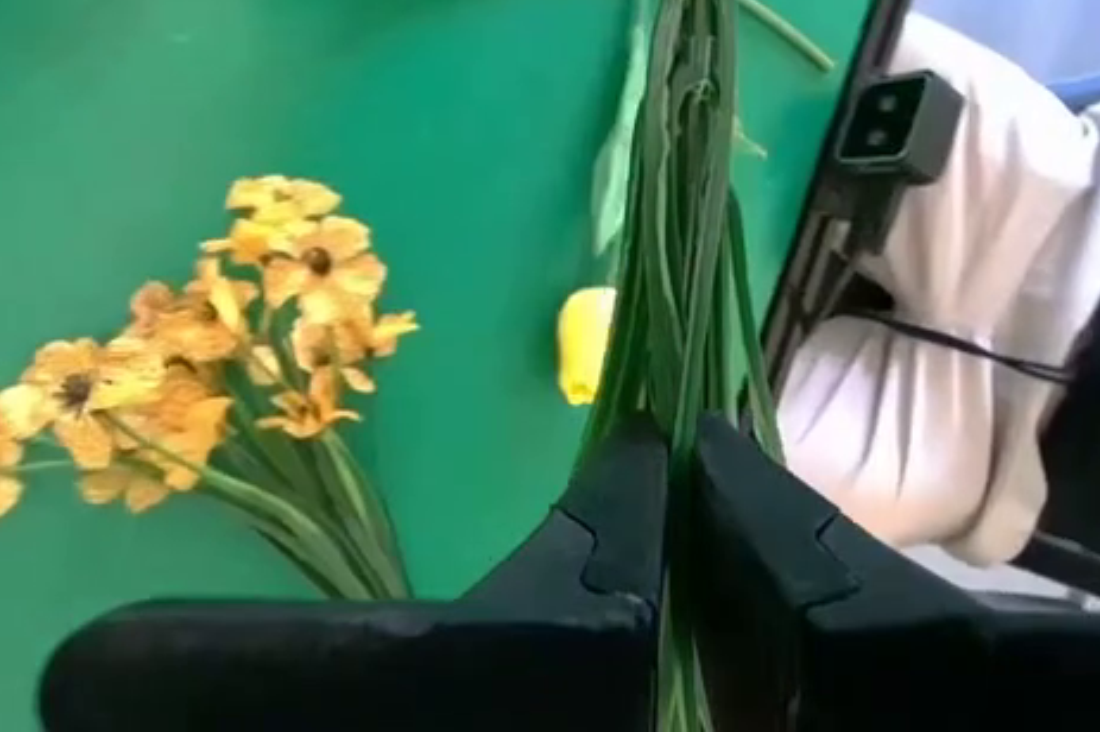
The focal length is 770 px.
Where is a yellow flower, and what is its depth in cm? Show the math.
Location: (585, 314)
Edge pixels: (570, 401), (590, 289)
Size in pixels = sqrt((590 - 570)**2 + (401 - 289)**2) = 114 px
Actual size ~ 4.9 cm
Distance from the camera = focal length * actual size / size in pixels = 770 * 4.9 / 114 = 33.1 cm
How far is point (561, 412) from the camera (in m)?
0.344
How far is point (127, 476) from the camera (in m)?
0.258
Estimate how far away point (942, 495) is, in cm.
68.0
